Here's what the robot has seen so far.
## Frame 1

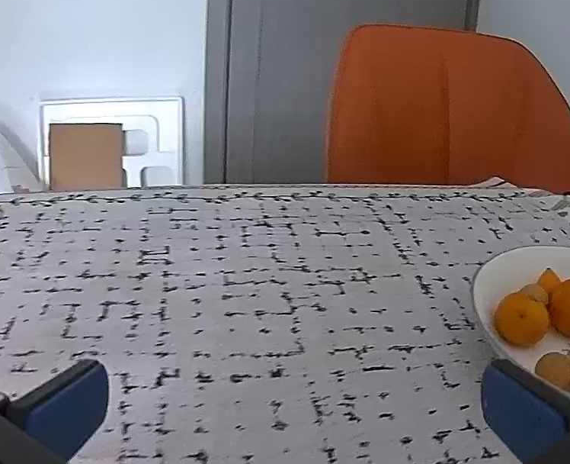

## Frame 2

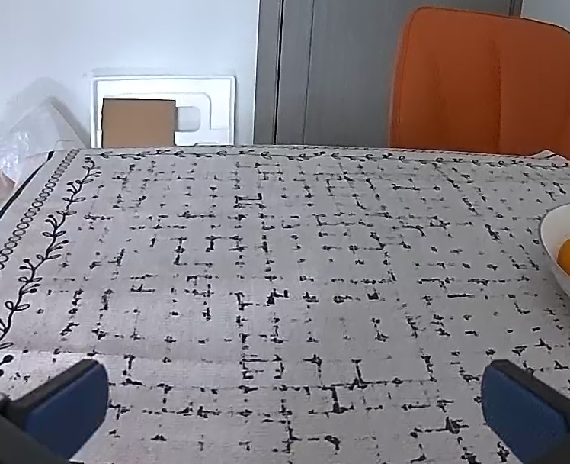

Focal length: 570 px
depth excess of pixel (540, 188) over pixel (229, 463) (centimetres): 31.8
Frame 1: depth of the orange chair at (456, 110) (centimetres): 90.3
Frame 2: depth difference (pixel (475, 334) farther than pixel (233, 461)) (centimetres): 9.6
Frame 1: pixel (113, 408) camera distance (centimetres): 30.7
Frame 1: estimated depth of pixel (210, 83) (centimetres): 172.4
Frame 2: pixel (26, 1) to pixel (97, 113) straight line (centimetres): 45.5
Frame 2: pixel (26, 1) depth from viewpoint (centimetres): 160.1
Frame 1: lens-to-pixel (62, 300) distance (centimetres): 39.7
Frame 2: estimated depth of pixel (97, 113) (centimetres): 174.9
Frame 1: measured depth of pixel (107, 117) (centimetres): 170.2
